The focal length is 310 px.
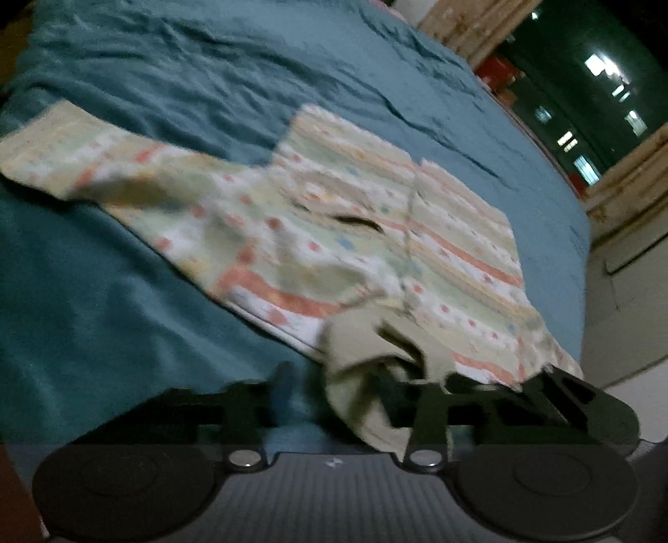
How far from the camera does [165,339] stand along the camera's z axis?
0.15 metres

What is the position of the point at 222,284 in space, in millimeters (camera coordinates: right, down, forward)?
(-67, -6, 177)

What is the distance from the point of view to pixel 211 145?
239 millimetres

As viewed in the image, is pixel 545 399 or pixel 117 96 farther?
pixel 117 96

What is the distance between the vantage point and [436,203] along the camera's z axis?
339 millimetres

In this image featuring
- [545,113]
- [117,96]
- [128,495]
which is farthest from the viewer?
[545,113]

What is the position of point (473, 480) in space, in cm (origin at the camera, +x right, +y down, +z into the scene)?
(3.0, 4.0, 5.3)

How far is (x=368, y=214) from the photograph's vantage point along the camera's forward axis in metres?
0.28

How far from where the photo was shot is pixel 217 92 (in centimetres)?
29.5

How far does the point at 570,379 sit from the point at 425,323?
4.80 inches

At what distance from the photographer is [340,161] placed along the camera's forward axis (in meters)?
0.30

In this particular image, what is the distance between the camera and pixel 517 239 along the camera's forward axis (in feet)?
1.43

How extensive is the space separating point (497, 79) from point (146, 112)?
2565mm

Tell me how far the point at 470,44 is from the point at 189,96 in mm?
2222

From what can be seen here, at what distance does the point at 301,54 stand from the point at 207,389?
50.7cm

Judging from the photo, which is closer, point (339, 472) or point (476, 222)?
point (339, 472)

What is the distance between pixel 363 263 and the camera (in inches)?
8.82

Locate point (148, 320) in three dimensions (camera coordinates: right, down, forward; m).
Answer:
(-0.105, 0.014, 0.150)

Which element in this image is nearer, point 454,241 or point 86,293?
point 86,293

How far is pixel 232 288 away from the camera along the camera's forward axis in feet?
0.58

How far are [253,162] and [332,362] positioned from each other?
20.1cm

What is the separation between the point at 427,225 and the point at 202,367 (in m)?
0.25

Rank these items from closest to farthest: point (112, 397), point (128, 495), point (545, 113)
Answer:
point (128, 495) < point (112, 397) < point (545, 113)
